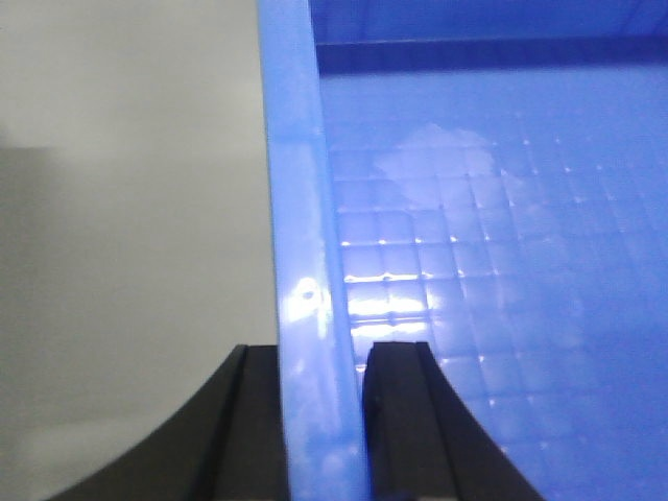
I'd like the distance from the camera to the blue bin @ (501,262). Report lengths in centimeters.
Close to 26.3 centimeters.

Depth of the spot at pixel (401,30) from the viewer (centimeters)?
34.9 centimeters, roughly.

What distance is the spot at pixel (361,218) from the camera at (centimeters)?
I'd estimate 28.7 centimeters.

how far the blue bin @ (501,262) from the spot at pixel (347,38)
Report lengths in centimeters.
~18.4 centimeters

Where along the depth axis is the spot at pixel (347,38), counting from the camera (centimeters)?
The camera is 34.8 centimeters from the spot at pixel (347,38).

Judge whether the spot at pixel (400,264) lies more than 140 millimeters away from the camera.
yep

